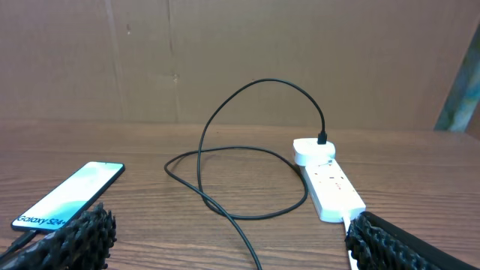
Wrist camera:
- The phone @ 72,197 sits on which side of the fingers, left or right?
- My answer: left.
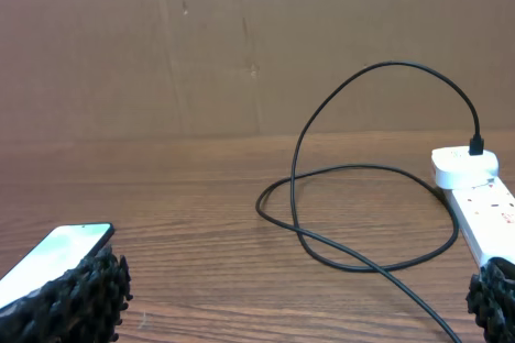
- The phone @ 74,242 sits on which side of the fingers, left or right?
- My answer: left.
